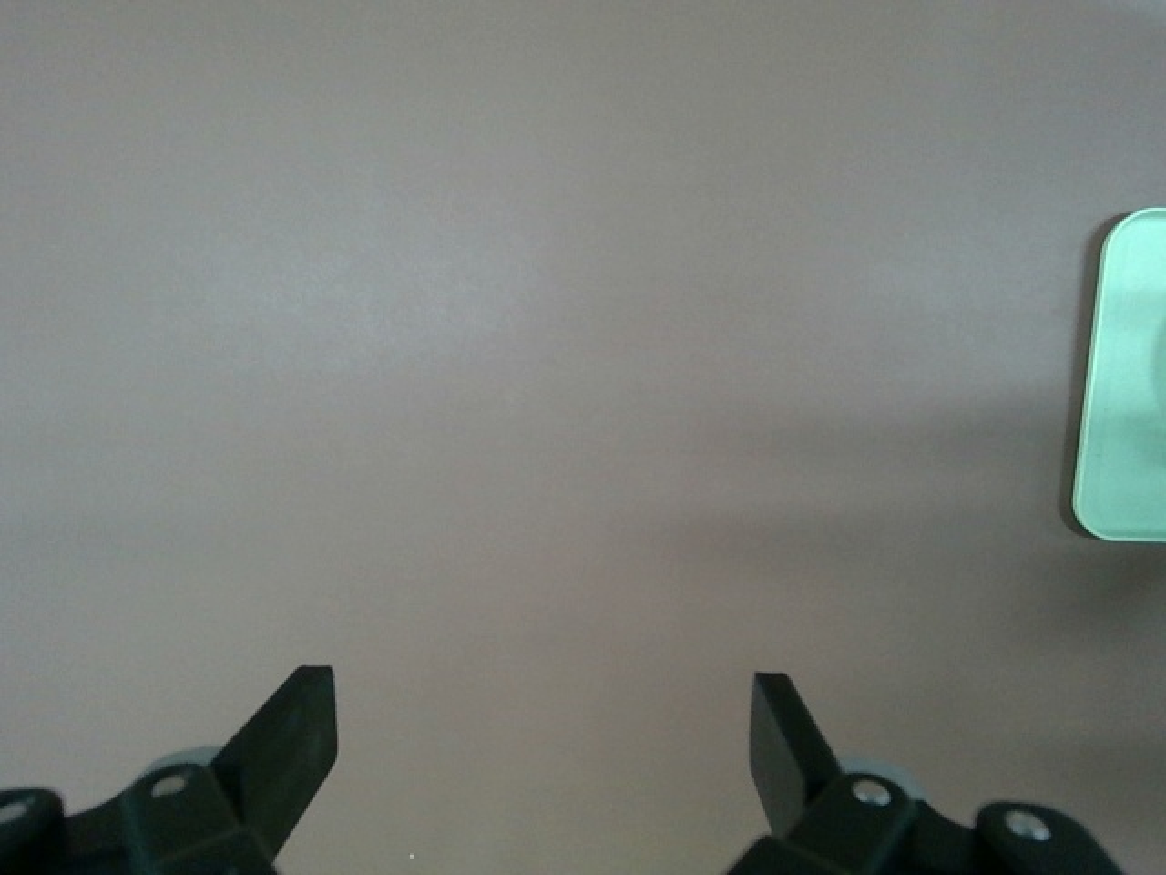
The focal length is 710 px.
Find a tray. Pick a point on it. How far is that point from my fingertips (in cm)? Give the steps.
Where the fingertips would meet: at (544, 712), depth ≈ 16.4 cm
Tray: at (1121, 391), depth ≈ 56.9 cm
Forward = object depth − fingertip depth = 56.9 − 16.4 = 40.5 cm
Right of the fingertips ≈ 44.3 cm
Down from the fingertips ≈ -10.6 cm
Total distance = √(forward² + right² + down²) = √(40.5² + 44.3² + (-10.6)²) = 61.0 cm
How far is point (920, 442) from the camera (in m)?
0.583
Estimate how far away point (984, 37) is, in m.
0.542
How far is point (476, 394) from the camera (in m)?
0.590
